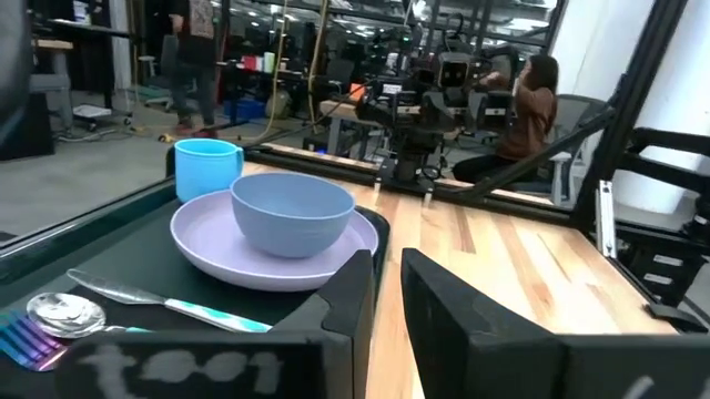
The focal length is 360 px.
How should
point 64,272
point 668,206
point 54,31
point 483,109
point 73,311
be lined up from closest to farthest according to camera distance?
point 73,311 < point 64,272 < point 483,109 < point 54,31 < point 668,206

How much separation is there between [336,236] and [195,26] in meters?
3.80

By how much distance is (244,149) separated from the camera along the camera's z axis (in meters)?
0.80

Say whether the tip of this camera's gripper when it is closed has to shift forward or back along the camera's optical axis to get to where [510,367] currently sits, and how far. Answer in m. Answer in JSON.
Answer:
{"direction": "back", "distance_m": 0.061}

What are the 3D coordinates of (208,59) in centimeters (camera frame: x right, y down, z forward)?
(-149.3, -143.8, 356.2)

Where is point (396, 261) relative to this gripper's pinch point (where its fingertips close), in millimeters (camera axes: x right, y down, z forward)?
(43, 59, 376)

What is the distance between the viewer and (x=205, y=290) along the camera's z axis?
1.201ft

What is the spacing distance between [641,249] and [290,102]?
11.728 feet

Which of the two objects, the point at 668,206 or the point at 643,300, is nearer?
the point at 643,300

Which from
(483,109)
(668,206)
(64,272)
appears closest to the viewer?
(64,272)

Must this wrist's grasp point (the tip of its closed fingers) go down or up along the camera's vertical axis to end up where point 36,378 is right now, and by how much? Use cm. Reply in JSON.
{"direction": "down", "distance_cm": 10.4}

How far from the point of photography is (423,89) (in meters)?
0.58

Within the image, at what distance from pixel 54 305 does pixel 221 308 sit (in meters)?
0.13

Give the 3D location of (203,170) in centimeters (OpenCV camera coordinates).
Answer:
(-21.5, -4.6, 50.1)

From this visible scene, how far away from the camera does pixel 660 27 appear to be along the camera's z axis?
0.58m

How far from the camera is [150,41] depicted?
3741mm

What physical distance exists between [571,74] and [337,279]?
445.9cm

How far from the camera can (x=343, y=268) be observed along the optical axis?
3.55 inches

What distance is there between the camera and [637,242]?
27.14 inches

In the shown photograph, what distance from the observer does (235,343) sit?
3.6 centimetres

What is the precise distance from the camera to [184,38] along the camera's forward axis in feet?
11.26

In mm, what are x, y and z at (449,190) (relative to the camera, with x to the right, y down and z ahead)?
(195, -28, 758)

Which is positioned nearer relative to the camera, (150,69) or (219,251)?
(219,251)

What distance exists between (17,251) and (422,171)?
2.151 feet

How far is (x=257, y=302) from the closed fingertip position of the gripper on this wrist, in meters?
0.29

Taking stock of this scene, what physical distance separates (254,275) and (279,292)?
0.05 metres

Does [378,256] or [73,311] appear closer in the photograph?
[73,311]
